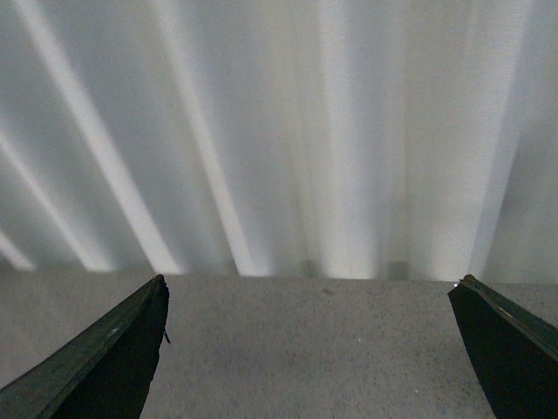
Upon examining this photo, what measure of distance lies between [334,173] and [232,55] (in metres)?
0.169

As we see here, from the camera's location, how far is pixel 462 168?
381mm

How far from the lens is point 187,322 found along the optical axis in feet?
1.669

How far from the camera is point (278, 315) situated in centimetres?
48.9

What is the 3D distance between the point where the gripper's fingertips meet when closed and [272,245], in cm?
40.5

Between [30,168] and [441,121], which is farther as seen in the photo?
[30,168]

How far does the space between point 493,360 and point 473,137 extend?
0.335 meters

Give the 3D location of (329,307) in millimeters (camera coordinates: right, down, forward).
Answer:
(70, 129, 484)

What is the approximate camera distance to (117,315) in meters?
0.079

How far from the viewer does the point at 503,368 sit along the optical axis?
0.079m

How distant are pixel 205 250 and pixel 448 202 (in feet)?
1.136

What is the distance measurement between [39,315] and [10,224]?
166mm

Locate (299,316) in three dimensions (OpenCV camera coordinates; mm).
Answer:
(28, 141, 482)

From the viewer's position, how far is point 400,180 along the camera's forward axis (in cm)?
41.5

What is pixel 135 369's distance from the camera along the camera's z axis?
0.081m

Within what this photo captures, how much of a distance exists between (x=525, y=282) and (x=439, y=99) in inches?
11.73

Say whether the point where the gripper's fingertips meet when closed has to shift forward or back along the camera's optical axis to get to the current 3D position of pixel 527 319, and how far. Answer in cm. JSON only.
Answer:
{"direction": "back", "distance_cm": 2.2}

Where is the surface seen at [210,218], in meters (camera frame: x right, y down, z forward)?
(-0.097, 0.006, 0.493)

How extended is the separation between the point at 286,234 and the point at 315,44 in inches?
9.86

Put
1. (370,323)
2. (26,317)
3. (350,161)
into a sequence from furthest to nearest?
(26,317)
(370,323)
(350,161)

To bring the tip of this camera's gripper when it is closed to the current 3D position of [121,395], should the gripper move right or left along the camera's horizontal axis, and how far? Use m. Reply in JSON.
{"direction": "left", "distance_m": 0.044}

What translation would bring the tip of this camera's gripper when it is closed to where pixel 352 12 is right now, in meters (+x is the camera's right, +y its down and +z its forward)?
(0.058, -0.204, 0.211)

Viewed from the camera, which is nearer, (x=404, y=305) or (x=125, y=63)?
(x=125, y=63)

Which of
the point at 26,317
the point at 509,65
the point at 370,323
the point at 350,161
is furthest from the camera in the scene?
the point at 26,317

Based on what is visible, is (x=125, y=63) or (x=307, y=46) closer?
(x=307, y=46)

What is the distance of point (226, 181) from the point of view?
0.443 meters

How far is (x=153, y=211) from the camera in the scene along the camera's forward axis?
0.499 metres
